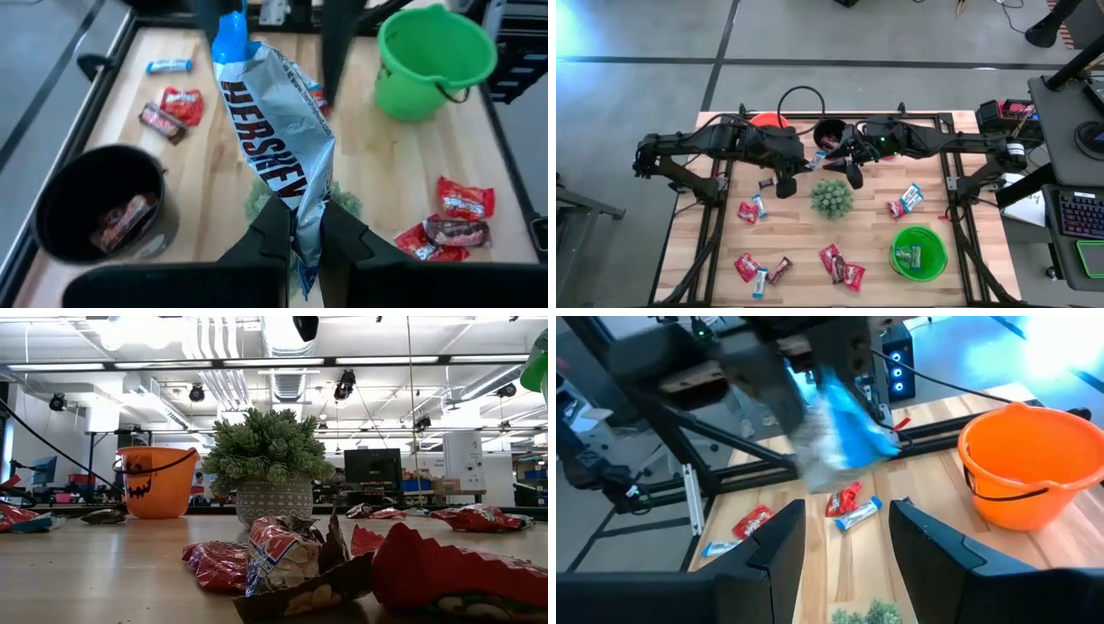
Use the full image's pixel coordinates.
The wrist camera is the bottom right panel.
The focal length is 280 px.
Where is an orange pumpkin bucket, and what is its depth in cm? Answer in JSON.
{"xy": [1023, 466], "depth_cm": 45.2}
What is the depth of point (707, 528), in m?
0.593
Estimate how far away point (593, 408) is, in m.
2.828
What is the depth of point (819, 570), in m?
0.456
